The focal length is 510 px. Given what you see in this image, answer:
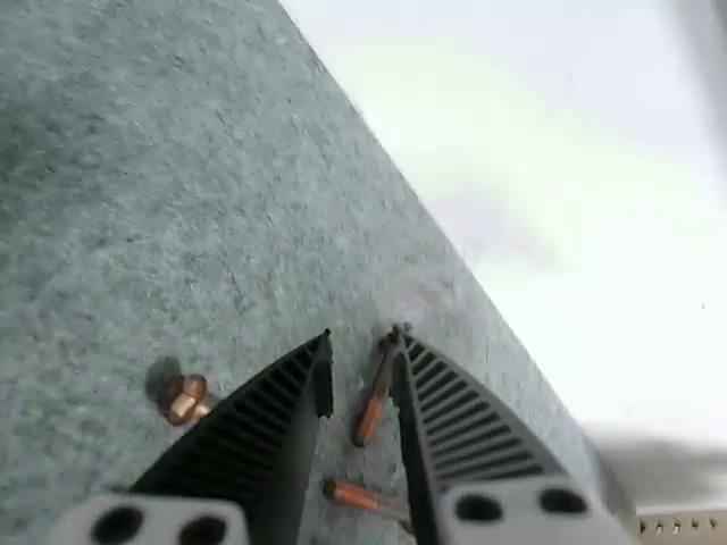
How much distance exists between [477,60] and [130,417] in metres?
0.309

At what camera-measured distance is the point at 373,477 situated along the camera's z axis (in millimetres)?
279

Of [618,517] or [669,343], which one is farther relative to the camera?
[618,517]

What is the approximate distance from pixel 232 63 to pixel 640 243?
330mm

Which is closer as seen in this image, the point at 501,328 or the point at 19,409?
the point at 19,409

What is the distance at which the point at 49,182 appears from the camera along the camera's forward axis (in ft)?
0.634

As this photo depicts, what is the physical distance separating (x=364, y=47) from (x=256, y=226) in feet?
0.595

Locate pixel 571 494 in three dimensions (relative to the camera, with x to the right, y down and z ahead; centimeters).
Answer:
(2.9, 3.1, 7.2)

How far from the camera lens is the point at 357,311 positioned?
31.4 cm

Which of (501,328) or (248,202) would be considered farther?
(501,328)

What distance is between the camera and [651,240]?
15.84 inches

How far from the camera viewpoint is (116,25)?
24.2 cm

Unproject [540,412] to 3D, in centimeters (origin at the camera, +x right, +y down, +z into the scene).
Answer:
(16.8, 13.3, 48.6)

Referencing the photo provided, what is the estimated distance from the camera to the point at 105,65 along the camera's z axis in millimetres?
229

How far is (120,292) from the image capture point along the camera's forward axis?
20.1cm

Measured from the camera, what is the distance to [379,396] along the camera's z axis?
292 mm

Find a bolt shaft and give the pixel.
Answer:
(364,497)

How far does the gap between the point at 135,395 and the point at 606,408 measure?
48.7 cm
